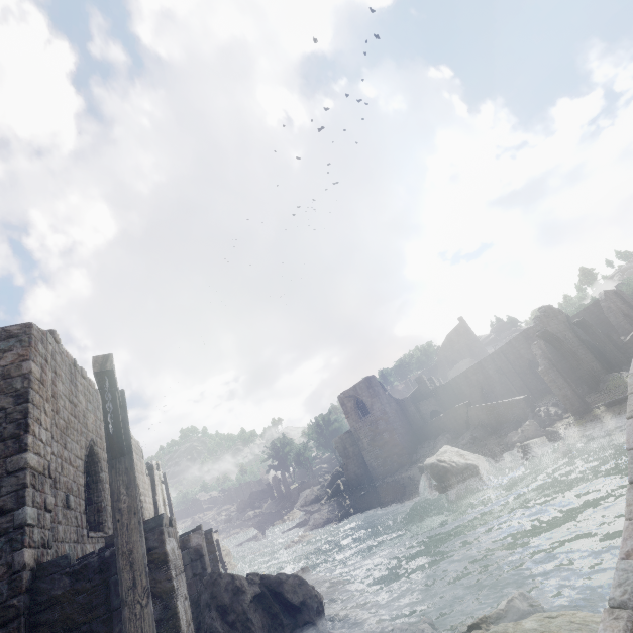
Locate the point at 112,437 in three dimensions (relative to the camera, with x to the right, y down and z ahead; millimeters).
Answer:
(-2528, 1518, 4047)

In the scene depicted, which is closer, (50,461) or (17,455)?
(17,455)

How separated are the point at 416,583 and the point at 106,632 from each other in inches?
443

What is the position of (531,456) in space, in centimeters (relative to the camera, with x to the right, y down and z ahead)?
(1494, 980, 2230)

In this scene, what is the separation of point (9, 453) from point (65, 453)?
3.41m

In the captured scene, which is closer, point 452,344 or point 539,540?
point 539,540

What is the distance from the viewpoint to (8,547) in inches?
237

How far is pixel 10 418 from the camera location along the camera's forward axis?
7070mm

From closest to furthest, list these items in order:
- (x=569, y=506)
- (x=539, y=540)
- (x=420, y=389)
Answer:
(x=539, y=540), (x=569, y=506), (x=420, y=389)

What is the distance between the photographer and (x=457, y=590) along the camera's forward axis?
10936 mm

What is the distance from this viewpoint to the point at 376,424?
40714 mm

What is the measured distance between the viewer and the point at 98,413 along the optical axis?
1400 centimetres

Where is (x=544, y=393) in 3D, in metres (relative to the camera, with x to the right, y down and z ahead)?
(24.51, 8.33, 34.43)

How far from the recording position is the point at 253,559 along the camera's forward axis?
30.4 meters

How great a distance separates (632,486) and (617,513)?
1046cm

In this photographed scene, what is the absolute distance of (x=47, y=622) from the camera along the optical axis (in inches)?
230

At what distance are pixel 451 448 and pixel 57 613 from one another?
26567 mm

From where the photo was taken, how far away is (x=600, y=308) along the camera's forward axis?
123 ft

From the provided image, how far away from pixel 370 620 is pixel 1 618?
30.4ft

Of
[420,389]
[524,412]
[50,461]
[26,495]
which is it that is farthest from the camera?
[420,389]

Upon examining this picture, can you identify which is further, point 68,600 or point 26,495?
point 26,495

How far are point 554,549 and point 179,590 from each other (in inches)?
493

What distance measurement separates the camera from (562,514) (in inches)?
562
